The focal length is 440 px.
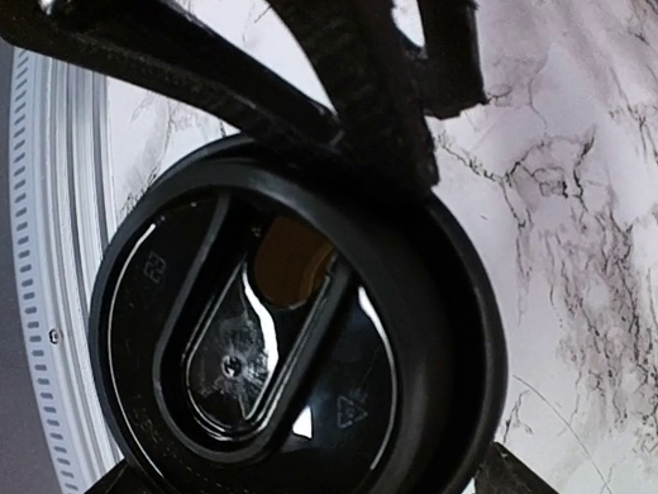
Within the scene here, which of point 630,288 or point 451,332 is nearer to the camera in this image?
point 451,332

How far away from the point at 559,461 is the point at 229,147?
0.183 metres

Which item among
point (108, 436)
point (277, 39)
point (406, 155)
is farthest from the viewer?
point (108, 436)

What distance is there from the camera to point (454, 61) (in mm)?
79

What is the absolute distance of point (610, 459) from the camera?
151 mm

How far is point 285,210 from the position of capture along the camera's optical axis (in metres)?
0.075

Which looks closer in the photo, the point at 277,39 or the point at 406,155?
the point at 406,155

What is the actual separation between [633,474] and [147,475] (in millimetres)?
197

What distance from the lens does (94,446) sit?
247 mm

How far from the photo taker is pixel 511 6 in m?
0.168

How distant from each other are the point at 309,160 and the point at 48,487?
0.371 m

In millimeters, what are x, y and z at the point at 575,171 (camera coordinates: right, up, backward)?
(102, 31, -160)

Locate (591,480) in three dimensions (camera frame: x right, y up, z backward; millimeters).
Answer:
(119, -104, -153)

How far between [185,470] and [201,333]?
1.28 inches

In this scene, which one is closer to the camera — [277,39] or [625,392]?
[625,392]

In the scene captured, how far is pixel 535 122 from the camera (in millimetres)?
166

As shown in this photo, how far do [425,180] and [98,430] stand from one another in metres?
0.282

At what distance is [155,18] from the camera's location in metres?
0.061

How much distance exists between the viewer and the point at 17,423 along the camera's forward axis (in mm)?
283

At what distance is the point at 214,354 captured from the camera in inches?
3.47

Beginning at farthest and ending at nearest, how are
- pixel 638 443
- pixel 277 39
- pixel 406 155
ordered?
pixel 277 39 → pixel 638 443 → pixel 406 155

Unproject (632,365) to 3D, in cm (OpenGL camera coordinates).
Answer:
(12.9, -4.9, -15.1)

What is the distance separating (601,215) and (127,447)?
18.4cm
